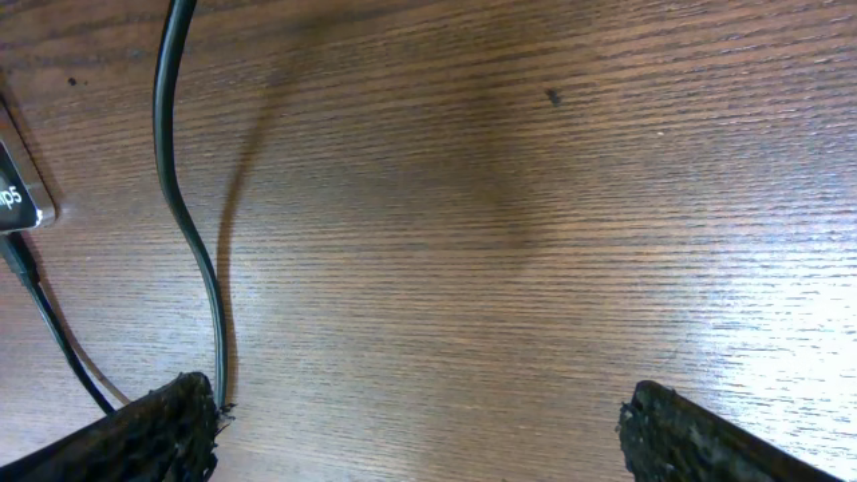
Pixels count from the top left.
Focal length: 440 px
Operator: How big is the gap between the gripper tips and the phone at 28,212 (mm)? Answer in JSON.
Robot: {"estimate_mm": 194}
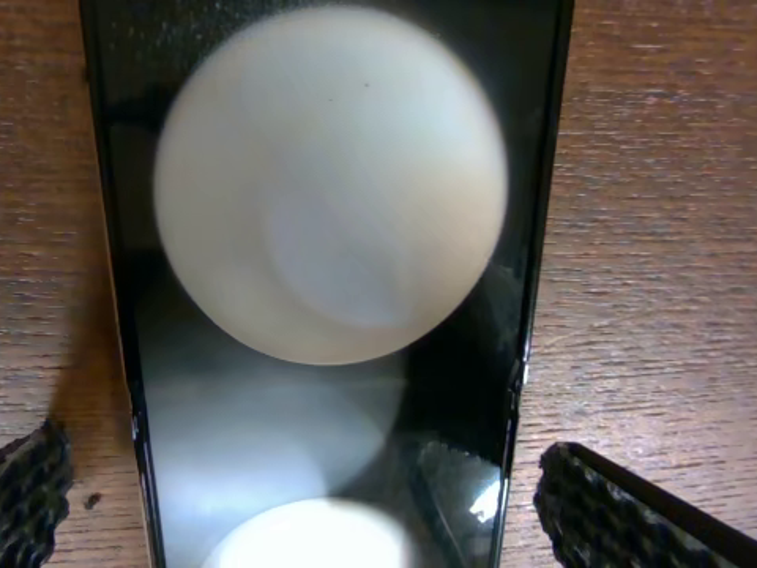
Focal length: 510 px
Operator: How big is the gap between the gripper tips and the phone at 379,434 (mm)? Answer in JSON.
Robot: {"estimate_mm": 15}
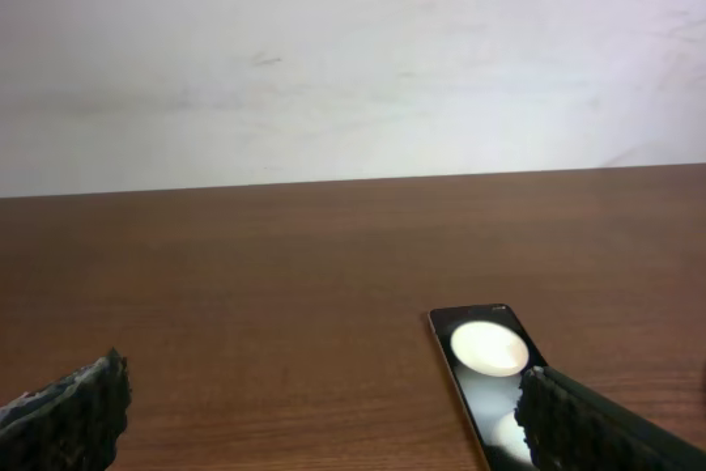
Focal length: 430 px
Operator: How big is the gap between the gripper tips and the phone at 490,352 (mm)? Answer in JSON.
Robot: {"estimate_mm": 261}
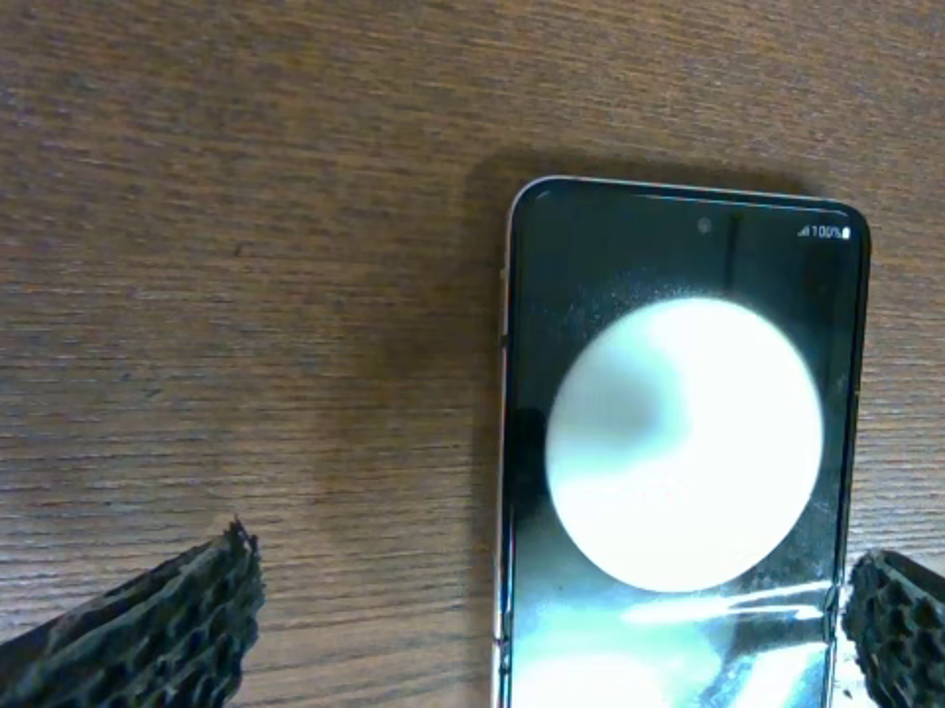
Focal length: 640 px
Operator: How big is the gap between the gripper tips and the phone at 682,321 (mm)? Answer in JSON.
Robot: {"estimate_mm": 51}
